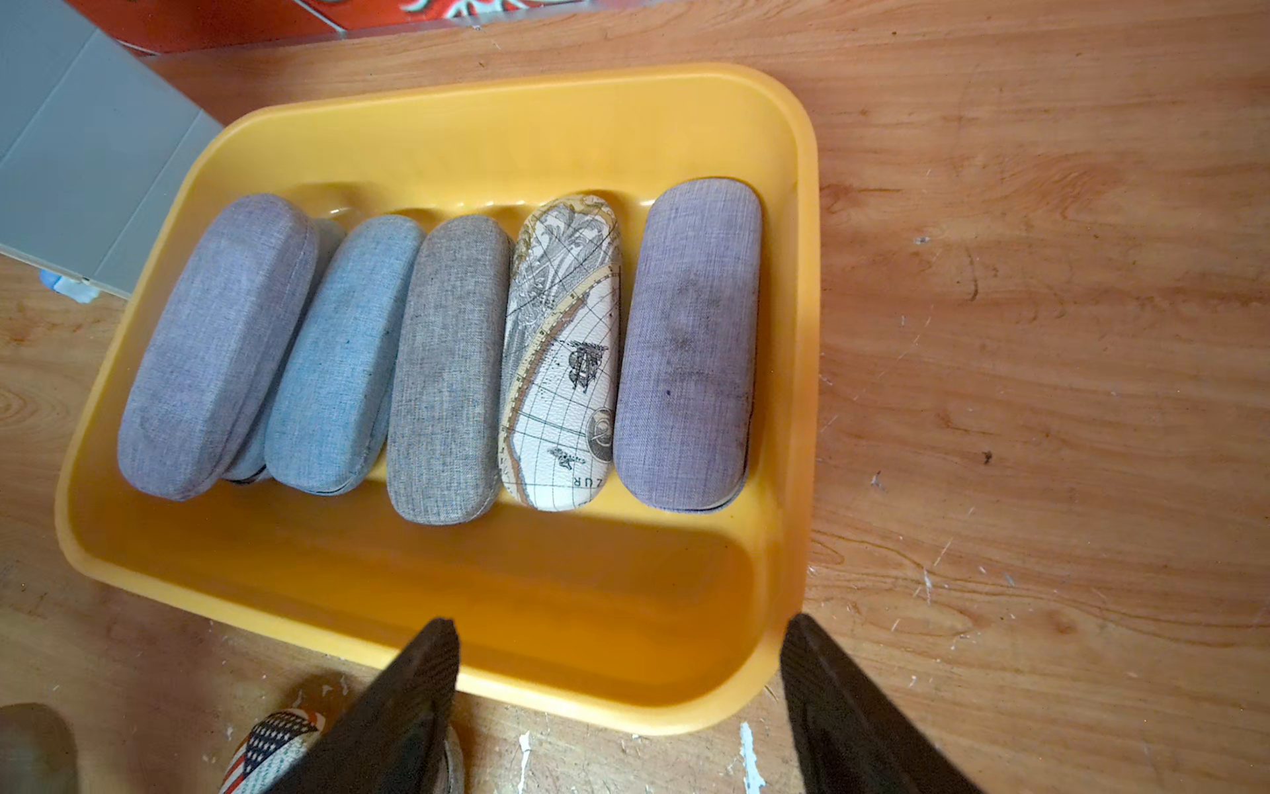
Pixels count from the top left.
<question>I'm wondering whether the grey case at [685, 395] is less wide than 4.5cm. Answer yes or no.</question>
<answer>no</answer>
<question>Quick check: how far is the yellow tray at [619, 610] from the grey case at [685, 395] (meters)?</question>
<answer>about 0.100m</answer>
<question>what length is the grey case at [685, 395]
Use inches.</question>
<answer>about 6.1in</answer>
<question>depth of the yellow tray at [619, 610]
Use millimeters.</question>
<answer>about 210mm</answer>
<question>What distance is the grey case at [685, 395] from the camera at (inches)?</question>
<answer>about 7.7in</answer>
